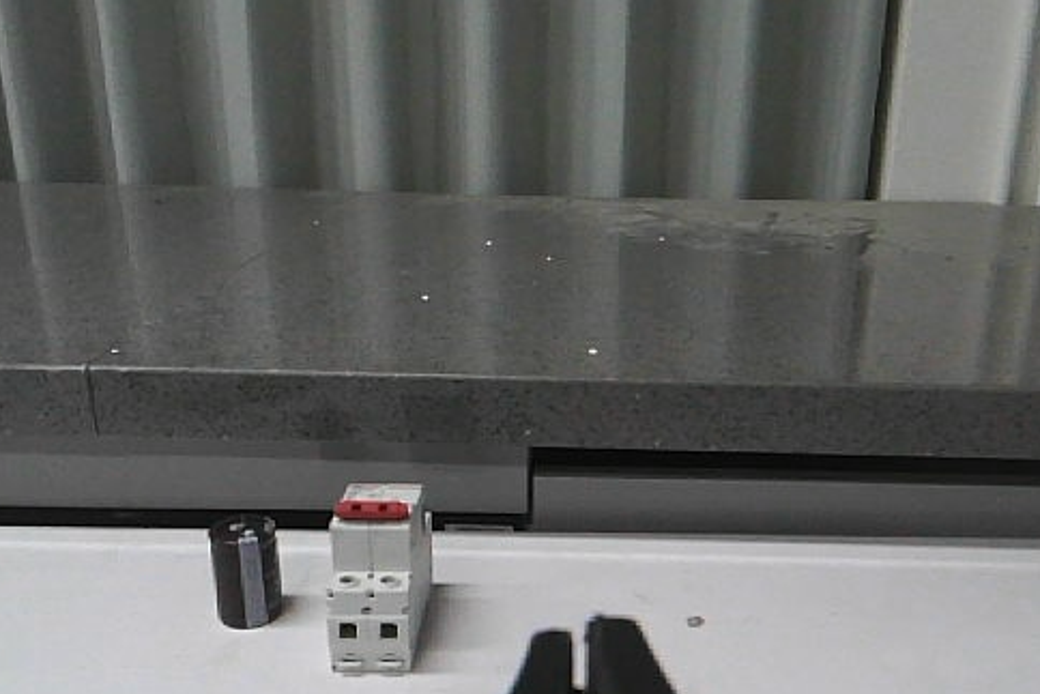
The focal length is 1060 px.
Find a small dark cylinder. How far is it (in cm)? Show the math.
Pixel: (243, 538)
Edges: (240, 514), (252, 625)
Size in the image = √((252 - 240)² + (625 - 514)²) = 112 px
Actual size ≈ 5.2 cm
Depth = focal length × actual size / size in the image = 1060 × 5.2 / 112 = 49.2 cm
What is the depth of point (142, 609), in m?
0.51
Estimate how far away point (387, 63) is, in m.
1.11
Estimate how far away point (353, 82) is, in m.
1.12
